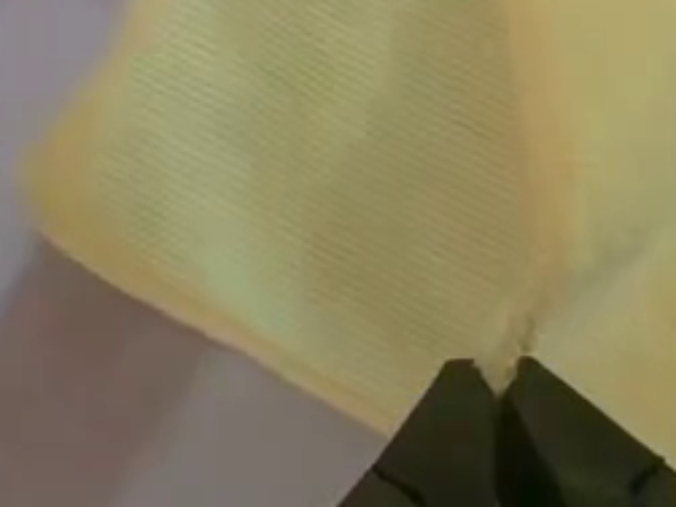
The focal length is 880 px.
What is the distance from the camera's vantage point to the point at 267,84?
0.17 metres

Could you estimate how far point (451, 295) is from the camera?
166 millimetres

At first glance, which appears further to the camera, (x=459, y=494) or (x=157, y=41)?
(x=157, y=41)

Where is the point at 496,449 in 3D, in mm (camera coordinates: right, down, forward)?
(15, 19, 83)

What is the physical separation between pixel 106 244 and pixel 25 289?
19mm

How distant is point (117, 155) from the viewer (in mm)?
170

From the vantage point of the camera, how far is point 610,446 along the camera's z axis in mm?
78

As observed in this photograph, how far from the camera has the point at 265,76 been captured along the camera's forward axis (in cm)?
17.1

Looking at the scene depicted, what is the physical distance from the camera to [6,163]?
0.18 metres

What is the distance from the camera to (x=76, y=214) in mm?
171

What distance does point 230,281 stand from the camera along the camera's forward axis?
0.17 metres

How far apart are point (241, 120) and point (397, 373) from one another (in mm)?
58

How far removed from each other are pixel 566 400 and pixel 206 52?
0.11 m

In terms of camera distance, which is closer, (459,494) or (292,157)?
(459,494)

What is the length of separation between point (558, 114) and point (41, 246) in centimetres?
10.4

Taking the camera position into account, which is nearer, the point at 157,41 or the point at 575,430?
the point at 575,430

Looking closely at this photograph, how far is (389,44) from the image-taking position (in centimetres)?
17.1

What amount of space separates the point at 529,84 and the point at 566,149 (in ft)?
0.05

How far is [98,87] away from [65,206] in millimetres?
24

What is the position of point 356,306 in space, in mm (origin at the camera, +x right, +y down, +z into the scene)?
(4, 10, 168)

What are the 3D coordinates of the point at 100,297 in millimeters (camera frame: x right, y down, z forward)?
(-46, 9, 173)
